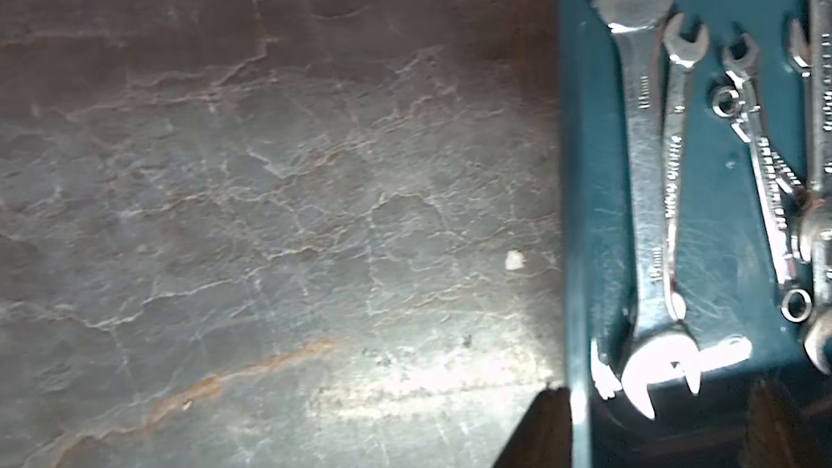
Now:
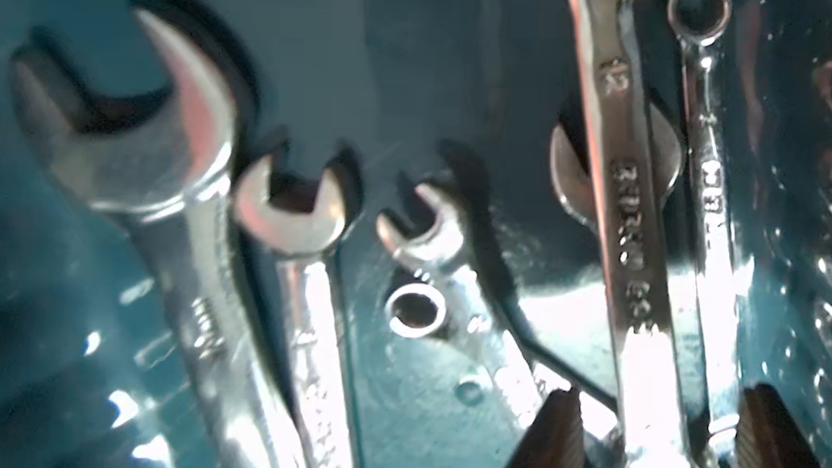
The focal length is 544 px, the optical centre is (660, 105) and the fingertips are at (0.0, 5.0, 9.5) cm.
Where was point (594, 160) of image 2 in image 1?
[813, 34]
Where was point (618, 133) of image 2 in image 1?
[825, 21]
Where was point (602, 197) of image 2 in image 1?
[816, 52]
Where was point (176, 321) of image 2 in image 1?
[627, 89]
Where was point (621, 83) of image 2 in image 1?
out of view
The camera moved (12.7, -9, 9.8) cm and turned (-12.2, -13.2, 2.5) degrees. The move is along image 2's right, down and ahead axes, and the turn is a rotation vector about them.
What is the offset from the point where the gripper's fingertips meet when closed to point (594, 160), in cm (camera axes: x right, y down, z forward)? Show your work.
Same point in image 1: (813, 34)
Lens distortion: small
Without the rotation = (813, 34) rotated by (12.2, 13.2, -2.5) degrees = (968, -115)
Shift in x = 968 - 594 = 374 px
Pixels from centre = 968 - 660 = 308 px
Depth = (focal length · move right - pixels from centre · move ahead) / shift = (544 · 12.7 - 308 · 9.8) / 374 = (6908.8 - 3018.4) / 374 = 3890.4 / 374 = 10.4 cm
Right of the camera = (x - centre x) · depth / focal length = (594 - 660) · 10.4 / 544 = -1.3 cm
Down from the camera = (y - centre y) · depth / focal length = (160 - 105) · 10.4 / 544 = 1.1 cm
Offset = (right, down, depth) - fingertips = (-1.3, 1.1, 10.4) - (0.0, 5.0, 9.5) = (-1.3, -3.9, 0.9) cm
Between the fingers? no
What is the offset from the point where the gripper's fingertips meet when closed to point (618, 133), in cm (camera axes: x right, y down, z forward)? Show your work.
Same point in image 1: (825, 21)
Lens distortion: small
Without the rotation = (825, 21) rotated by (12.2, 13.2, -2.5) degrees = (984, -132)
Shift in x = 984 - 618 = 366 px
Pixels from centre = 984 - 660 = 324 px
Depth = (focal length · move right - pixels from centre · move ahead) / shift = (544 · 12.7 - 324 · 9.8) / 366 = (6908.8 - 3175.2) / 366 = 3733.6 / 366 = 10.2 cm
Right of the camera = (x - centre x) · depth / focal length = (618 - 660) · 10.2 / 544 = -0.8 cm
Down from the camera = (y - centre y) · depth / focal length = (133 - 105) · 10.2 / 544 = 0.5 cm
Offset = (right, down, depth) - fingertips = (-0.8, 0.5, 10.2) - (0.0, 5.0, 9.5) = (-0.8, -4.5, 0.7) cm
Between the fingers? no
